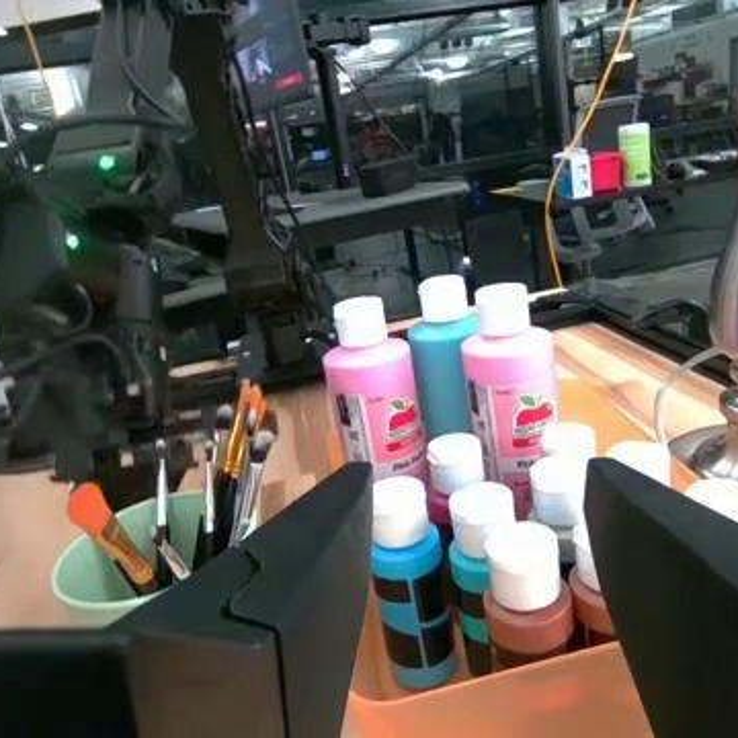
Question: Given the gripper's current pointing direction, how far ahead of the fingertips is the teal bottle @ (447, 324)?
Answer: around 27.6 centimeters

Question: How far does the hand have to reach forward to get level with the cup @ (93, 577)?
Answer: around 14.1 centimeters

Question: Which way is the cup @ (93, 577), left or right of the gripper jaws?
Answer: left

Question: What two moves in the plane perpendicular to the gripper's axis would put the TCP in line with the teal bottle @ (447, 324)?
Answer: right: 0.1 centimeters, down: 5.5 centimeters

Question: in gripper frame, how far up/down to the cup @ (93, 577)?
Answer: down: 12.9 centimeters

